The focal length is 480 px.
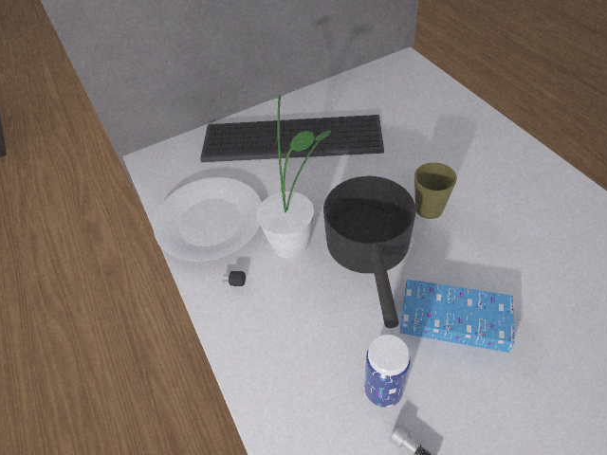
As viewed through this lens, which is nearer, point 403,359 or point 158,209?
point 403,359

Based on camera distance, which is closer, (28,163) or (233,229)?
(233,229)

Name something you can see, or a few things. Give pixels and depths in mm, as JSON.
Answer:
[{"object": "keyboard", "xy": [265, 138], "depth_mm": 1171}, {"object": "plate", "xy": [207, 219], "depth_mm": 1036}, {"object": "pot", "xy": [370, 222], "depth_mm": 998}, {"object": "jar", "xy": [386, 370], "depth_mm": 660}]

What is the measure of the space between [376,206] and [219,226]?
33.2 centimetres

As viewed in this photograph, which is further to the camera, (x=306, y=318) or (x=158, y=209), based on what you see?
(x=158, y=209)

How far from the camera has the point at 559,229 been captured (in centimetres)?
95.7

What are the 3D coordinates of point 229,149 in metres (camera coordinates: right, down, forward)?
(-0.178, -0.188, 1.156)

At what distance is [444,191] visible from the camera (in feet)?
3.008

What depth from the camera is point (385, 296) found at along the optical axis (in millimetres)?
756

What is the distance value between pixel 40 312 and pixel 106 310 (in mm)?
265

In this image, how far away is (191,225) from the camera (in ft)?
3.378

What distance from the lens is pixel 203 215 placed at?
3.426 feet

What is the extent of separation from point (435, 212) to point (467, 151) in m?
0.228

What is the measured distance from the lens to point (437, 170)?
974 mm

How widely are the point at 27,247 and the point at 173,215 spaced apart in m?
1.361

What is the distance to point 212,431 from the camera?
151.4 centimetres

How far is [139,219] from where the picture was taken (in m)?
2.110

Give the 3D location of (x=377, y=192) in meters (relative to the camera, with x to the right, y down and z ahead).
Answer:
(0.149, -0.070, 0.982)
